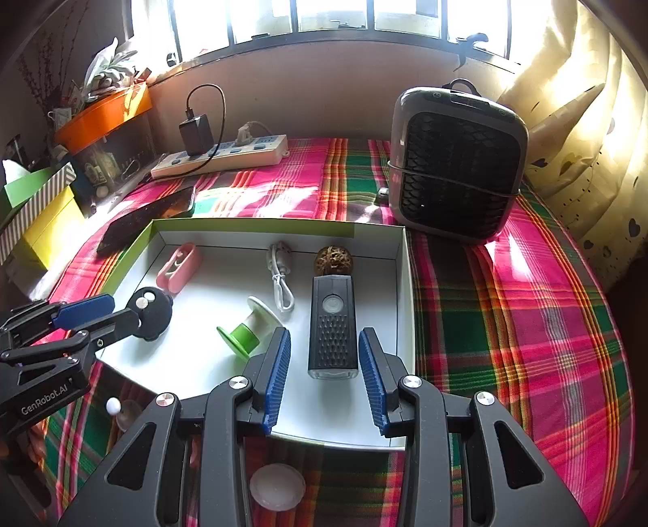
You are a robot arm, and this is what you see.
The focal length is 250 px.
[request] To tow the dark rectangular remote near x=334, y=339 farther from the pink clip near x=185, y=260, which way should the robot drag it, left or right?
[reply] right
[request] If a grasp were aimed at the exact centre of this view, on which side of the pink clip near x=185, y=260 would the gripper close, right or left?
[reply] right
